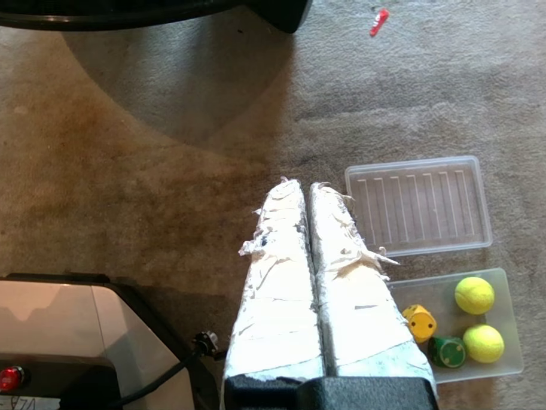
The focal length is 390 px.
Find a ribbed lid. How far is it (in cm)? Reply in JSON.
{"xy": [418, 204], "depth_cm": 74.5}
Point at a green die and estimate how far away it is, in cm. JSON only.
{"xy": [447, 352], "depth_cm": 65.9}
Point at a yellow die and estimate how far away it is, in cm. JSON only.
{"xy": [420, 322], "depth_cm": 66.5}
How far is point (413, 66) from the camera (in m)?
0.791
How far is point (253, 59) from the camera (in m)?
0.791
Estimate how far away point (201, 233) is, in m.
0.741
